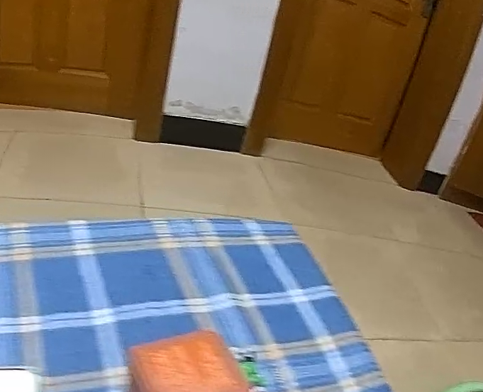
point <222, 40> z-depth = 1.61 metres
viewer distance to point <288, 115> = 2.10 metres
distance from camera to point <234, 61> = 1.67 metres
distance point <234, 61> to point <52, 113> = 0.82 metres
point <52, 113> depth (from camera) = 1.79 metres
